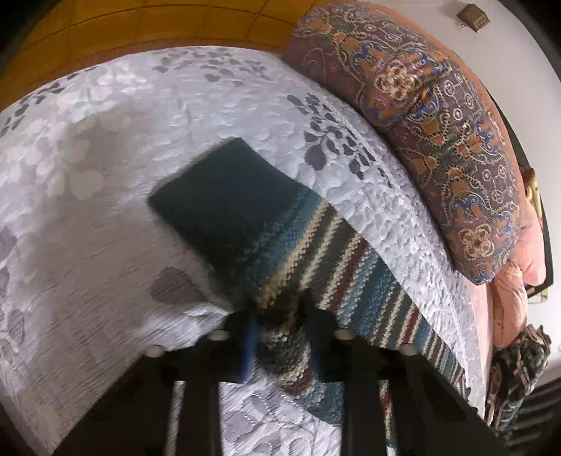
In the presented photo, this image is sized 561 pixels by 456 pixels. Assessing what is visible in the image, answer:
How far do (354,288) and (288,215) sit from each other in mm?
79

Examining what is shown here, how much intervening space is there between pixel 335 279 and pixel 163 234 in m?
0.124

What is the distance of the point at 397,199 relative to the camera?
0.260m

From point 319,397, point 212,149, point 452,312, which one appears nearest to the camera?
point 319,397

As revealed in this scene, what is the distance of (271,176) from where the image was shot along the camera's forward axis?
168 millimetres

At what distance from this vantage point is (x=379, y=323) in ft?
0.539

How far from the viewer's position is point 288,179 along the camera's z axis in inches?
6.86

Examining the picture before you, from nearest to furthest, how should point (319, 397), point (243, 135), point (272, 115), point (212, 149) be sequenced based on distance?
point (319, 397) < point (212, 149) < point (243, 135) < point (272, 115)

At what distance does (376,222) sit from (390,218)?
34mm

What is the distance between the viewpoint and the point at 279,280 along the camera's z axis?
0.453 feet

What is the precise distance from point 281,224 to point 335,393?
13.2cm

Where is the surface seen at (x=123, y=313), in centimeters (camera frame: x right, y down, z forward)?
(-8.4, 4.0, 8.8)

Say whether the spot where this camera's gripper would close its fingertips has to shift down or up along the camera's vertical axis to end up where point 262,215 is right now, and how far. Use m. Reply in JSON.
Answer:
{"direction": "up", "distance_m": 0.051}

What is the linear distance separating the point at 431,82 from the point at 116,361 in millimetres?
445

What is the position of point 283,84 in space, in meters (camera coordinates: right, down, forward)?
(0.005, -0.227, 0.258)

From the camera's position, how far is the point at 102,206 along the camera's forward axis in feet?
0.325

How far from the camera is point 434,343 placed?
0.201 meters

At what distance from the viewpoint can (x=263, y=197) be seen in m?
0.157

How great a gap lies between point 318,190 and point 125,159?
0.163m

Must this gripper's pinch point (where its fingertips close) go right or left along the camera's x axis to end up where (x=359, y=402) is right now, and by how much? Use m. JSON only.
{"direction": "right", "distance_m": 0.023}

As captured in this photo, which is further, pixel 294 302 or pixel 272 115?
pixel 272 115

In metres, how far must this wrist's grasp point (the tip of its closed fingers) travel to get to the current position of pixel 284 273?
0.016

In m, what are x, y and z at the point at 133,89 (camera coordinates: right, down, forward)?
(-0.147, -0.149, 0.139)

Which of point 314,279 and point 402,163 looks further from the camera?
point 402,163

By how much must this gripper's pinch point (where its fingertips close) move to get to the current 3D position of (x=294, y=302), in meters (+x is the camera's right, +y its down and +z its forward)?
(0.010, 0.007, 0.007)

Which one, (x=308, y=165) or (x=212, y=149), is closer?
(x=212, y=149)

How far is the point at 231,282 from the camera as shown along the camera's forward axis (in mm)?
126
